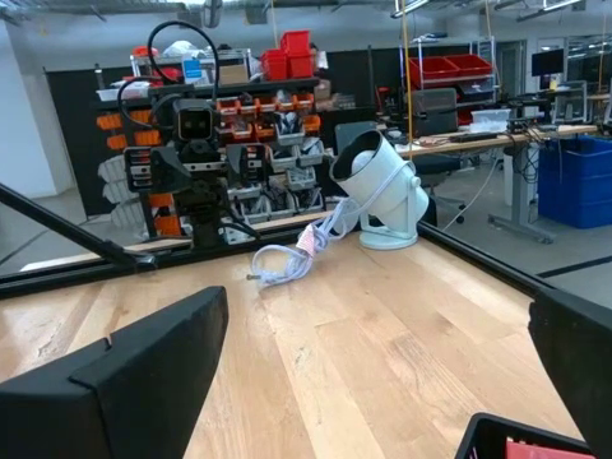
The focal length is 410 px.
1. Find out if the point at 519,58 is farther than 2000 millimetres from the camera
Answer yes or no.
yes
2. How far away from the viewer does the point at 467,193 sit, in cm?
approximately 384 centimetres
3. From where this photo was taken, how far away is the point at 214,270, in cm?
approximately 66 centimetres
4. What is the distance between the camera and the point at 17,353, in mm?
approximately 499 millimetres
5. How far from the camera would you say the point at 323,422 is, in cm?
approximately 32 centimetres
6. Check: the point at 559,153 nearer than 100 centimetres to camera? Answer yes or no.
no
